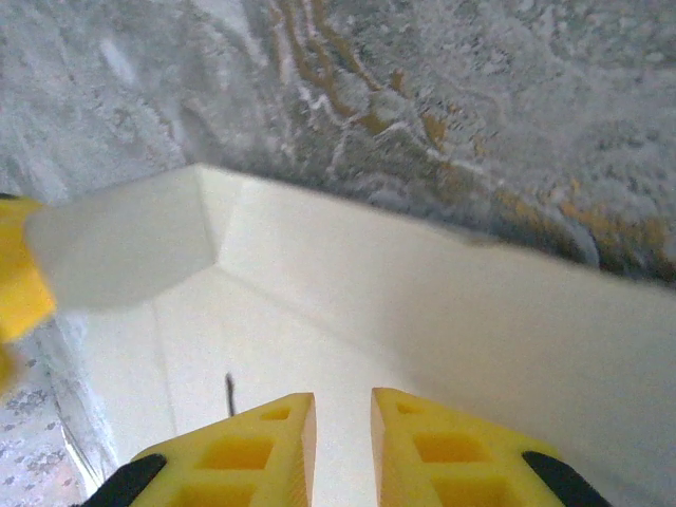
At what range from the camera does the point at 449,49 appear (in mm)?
75

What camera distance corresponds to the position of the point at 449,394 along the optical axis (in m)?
0.096

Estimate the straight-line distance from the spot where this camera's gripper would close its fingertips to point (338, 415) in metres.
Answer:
0.037

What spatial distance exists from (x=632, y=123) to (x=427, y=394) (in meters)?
0.071

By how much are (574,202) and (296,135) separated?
0.069 meters

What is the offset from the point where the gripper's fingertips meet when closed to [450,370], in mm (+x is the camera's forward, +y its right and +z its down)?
(0, 24, -9)

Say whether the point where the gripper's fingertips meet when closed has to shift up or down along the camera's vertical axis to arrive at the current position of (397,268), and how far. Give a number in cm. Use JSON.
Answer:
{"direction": "up", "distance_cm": 3.2}

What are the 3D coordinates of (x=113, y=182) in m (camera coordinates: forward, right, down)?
(0.212, -0.117, -0.037)

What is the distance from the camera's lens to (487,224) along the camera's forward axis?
0.258 feet

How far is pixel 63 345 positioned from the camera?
0.441 metres

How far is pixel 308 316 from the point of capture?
0.124m

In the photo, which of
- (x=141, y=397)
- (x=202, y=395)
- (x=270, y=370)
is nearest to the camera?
(x=270, y=370)

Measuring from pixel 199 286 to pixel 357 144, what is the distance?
4.20 inches

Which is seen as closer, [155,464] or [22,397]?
[155,464]

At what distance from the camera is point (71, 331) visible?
15.43 inches

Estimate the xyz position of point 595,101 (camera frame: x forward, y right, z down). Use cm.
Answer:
(6.2, 3.9, -2.3)

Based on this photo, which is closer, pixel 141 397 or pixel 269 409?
pixel 269 409

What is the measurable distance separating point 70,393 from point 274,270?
0.509 m

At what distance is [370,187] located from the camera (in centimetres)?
9.6

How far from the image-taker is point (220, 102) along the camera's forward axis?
129 mm

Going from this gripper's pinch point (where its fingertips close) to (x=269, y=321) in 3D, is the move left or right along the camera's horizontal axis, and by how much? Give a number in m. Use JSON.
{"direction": "left", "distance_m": 0.025}

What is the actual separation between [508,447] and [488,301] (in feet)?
0.091

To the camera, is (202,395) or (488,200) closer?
(488,200)

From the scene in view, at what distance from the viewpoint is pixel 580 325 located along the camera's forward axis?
72 mm

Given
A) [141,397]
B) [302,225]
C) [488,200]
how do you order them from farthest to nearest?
1. [141,397]
2. [302,225]
3. [488,200]

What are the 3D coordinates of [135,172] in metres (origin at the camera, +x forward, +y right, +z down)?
(0.189, -0.094, -0.038)

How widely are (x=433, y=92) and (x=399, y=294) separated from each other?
0.045m
